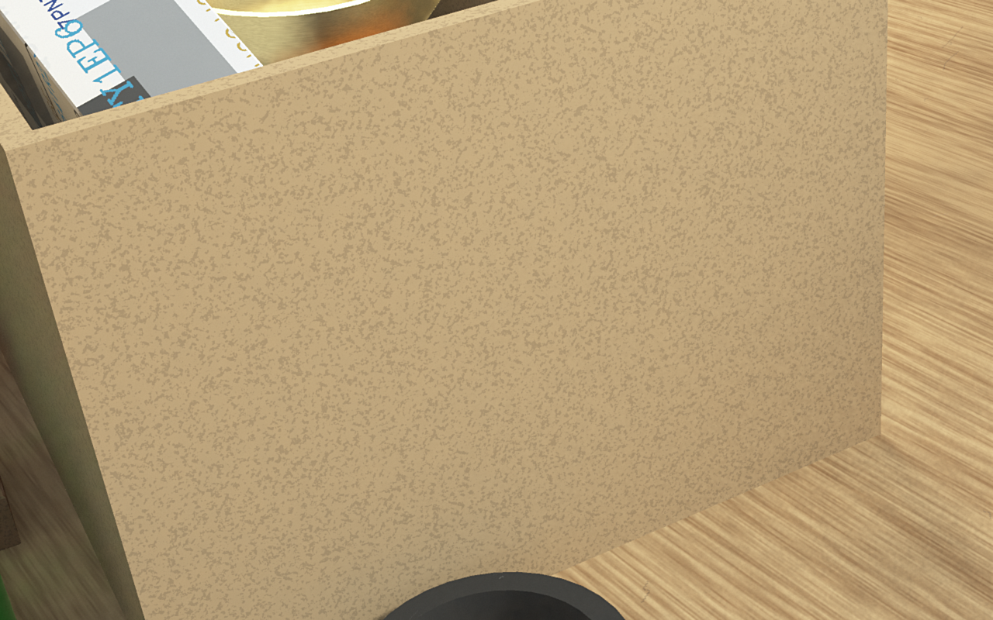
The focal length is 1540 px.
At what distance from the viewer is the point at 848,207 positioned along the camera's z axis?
0.570m

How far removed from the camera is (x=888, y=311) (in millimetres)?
711

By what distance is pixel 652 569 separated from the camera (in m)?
0.575

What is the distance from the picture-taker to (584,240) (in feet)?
1.708

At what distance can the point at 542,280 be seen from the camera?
0.519m

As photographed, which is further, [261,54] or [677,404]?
[261,54]

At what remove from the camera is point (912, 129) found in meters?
0.874

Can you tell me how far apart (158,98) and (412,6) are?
213 mm

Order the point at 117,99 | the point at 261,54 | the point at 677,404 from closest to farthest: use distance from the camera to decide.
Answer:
the point at 117,99
the point at 677,404
the point at 261,54

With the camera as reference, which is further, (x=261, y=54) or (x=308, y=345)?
(x=261, y=54)

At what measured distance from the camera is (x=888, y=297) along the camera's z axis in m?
0.722

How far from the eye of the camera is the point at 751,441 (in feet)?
1.962

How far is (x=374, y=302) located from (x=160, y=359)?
7.0 centimetres

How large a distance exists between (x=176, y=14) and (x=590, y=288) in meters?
0.177

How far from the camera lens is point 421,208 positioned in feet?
1.595

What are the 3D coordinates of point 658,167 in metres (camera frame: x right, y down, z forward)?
(0.055, -0.048, 0.522)

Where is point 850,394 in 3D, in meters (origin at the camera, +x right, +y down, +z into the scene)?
(0.141, 0.034, 0.613)

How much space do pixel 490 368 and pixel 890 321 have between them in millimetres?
256

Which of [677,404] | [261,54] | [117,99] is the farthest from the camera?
[261,54]

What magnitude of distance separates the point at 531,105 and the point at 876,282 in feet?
0.588

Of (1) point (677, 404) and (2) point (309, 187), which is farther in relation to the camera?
(1) point (677, 404)

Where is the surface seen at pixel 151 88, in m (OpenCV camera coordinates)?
(-0.119, -0.076, 0.533)

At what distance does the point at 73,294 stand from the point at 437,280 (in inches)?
4.61
